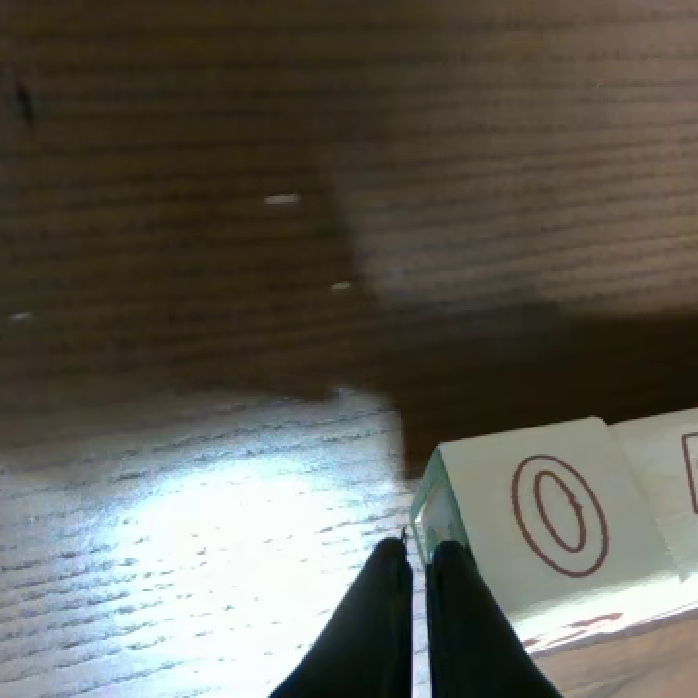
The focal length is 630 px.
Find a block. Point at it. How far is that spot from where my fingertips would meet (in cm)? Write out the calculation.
Where the fingertips would meet: at (414, 573), depth ≈ 9.5 cm
Block: at (526, 493), depth ≈ 9.2 cm
Forward = object depth − fingertip depth = 9.2 − 9.5 = -0.3 cm
Right of the fingertips ≈ 1.6 cm
Down from the fingertips ≈ -1.3 cm
Straight-line distance = √(forward² + right² + down²) = √((-0.3)² + 1.6² + (-1.3)²) = 2.1 cm
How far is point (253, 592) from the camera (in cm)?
12.3
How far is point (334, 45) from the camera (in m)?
0.102
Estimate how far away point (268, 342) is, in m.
0.111
